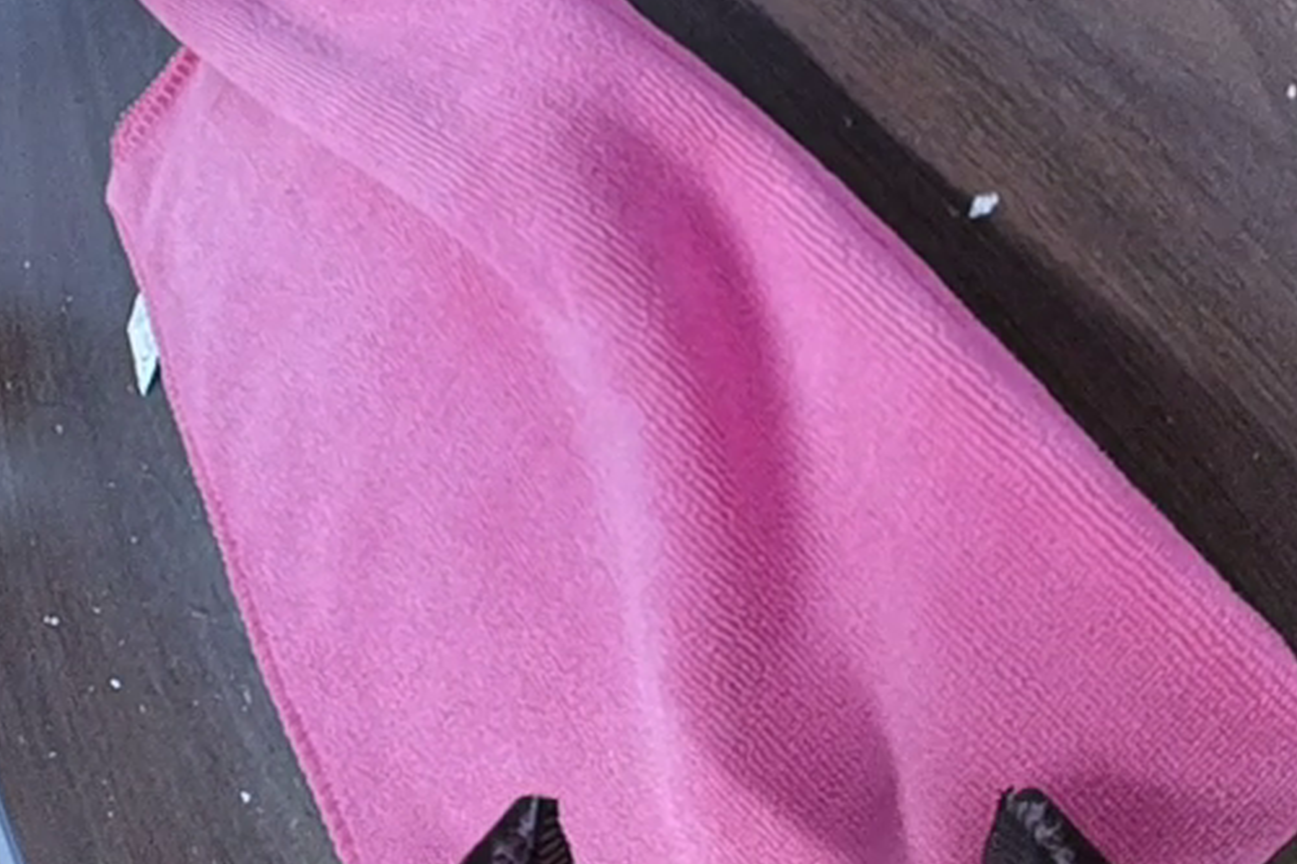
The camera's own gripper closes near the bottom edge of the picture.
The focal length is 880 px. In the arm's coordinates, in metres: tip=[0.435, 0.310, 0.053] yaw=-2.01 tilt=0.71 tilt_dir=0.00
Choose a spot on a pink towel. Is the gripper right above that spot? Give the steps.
Pink towel: at (634, 502)
Going straight down, the gripper lands at: (826, 800)
Error right in the image ≈ -0.026 m
Error up in the image ≈ 0.042 m
Image right, in the arm's axes = (cos(yaw), sin(yaw)) = (cos(-2.01), sin(-2.01)) = (-0.425, -0.905)
Image up, in the arm's axes = (-sin(yaw), cos(yaw)) = (0.905, -0.425)
Move = error right · image right + error up · image up = -0.026 · (-0.425, -0.905) + 0.042 · (0.905, -0.425) = (0.049, 0.006) m
Target = tip + move = (0.435, 0.310) + (0.049, 0.006) = (0.484, 0.316) m
Length of the move = √(0.049² + 0.006²) = 0.049 m
Lined up (within 0.02 m)? 0.049 ≥ 0.02, so no
